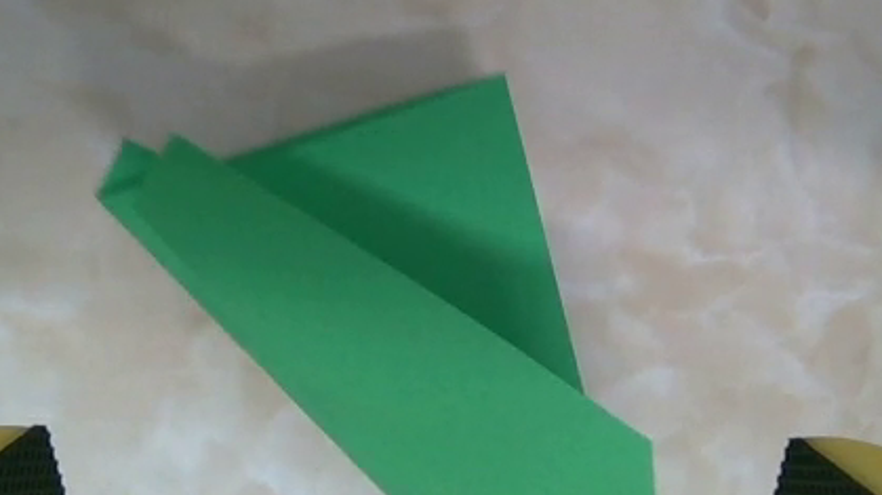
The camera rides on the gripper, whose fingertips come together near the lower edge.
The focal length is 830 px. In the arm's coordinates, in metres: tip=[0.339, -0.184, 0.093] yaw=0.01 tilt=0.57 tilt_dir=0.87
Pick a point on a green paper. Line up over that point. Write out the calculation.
Green paper: pixel (367, 253)
Where the gripper would land: (271, 333)
Gap right in the picture ~ 0.018 m
Gap up in the picture ~ 0.016 m
Picture right, in the arm's axes = (cos(yaw), sin(yaw)) = (cos(0.01), sin(0.01)) = (1.000, 0.010)
Picture up, in the arm's axes = (-sin(yaw), cos(yaw)) = (-0.010, 1.000)
Move = gap right * picture right + gap up * picture up = 0.018 * (1.000, 0.010) + 0.016 * (-0.010, 1.000) = (0.018, 0.016) m
Goal = tip + move = (0.339, -0.184) + (0.018, 0.016) = (0.357, -0.168) m
Distance to move = sqrt(0.018**2 + 0.016**2) = 0.024 m
Already lined up (within 0.02 m)? 0.024 >= 0.02, so no
